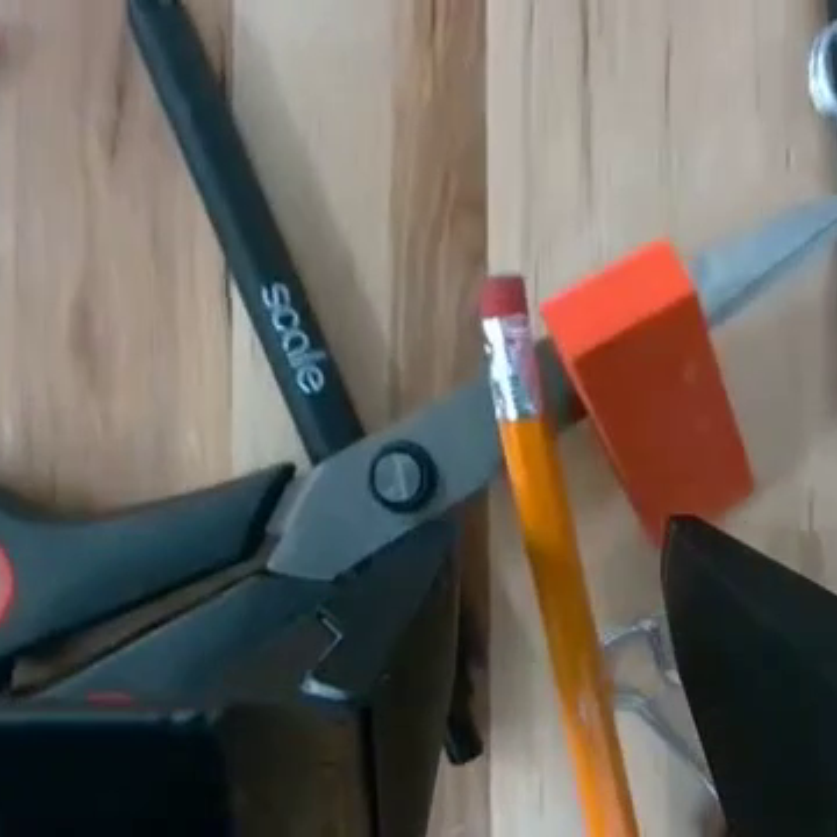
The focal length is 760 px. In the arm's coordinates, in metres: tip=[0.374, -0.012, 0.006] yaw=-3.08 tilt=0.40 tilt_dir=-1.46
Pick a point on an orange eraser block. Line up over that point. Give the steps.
Orange eraser block: pixel (649, 382)
Going straight down, the gripper lands at: (576, 556)
Gap right in the picture ≈ 0.011 m
Gap up in the picture ≈ 0.024 m
Picture right, in the arm's axes = (cos(yaw), sin(yaw)) = (cos(-3.08), sin(-3.08)) = (-0.998, -0.062)
Picture up, in the arm's axes = (-sin(yaw), cos(yaw)) = (0.062, -0.998)
Move = gap right × picture right + gap up × picture up = 0.011 × (-0.998, -0.062) + 0.024 × (0.062, -0.998) = (-0.009, -0.025) m
Target = tip + move = (0.374, -0.012) + (-0.009, -0.025) = (0.365, -0.037) m
Distance to move = √((-0.009)² + (-0.025)²) = 0.027 m
Lined up before moving (within 0.02 m)? 0.027 ≥ 0.02, so no
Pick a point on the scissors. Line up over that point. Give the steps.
Scissors: pixel (177, 521)
Going straight down, the gripper lands at: (576, 556)
Gap right in the picture ≈ -0.062 m
Gap up in the picture ≈ 0.005 m
Picture right, in the arm's axes = (cos(yaw), sin(yaw)) = (cos(-3.08), sin(-3.08)) = (-0.998, -0.062)
Picture up, in the arm's axes = (-sin(yaw), cos(yaw)) = (0.062, -0.998)
Move = gap right × picture right + gap up × picture up = -0.062 × (-0.998, -0.062) + 0.005 × (0.062, -0.998) = (0.062, -0.001) m
Target = tip + move = (0.374, -0.012) + (0.062, -0.001) = (0.436, -0.013) m
Distance to move = √(0.062² + (-0.001)²) = 0.062 m
Lined up before moving (within 0.02 m)? 0.062 ≥ 0.02, so no
